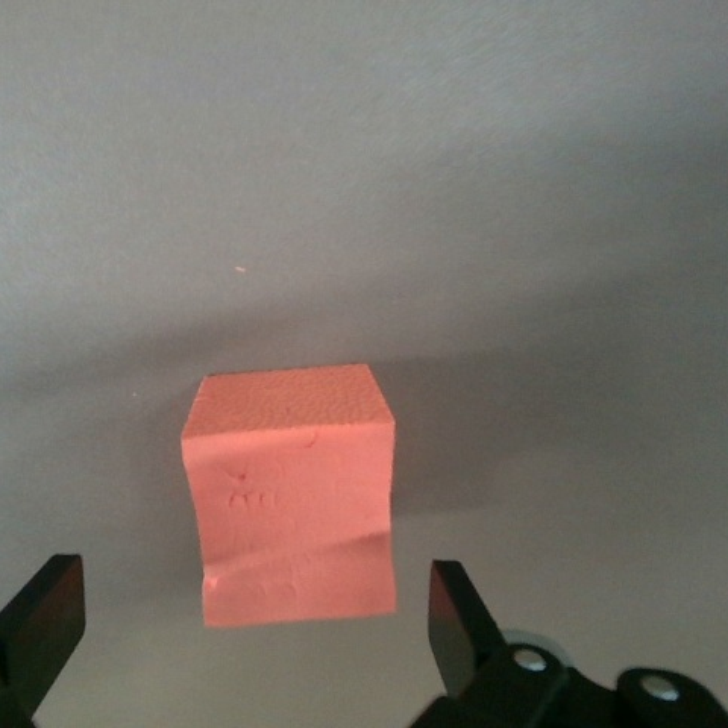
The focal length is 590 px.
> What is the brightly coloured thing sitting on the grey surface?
It is a coral-orange block that looks like foam.
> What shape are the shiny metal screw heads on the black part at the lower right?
They are round.
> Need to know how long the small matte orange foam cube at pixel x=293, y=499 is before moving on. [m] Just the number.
0.081
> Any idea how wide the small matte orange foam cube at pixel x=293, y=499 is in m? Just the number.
0.056
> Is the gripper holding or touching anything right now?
No, nothing.
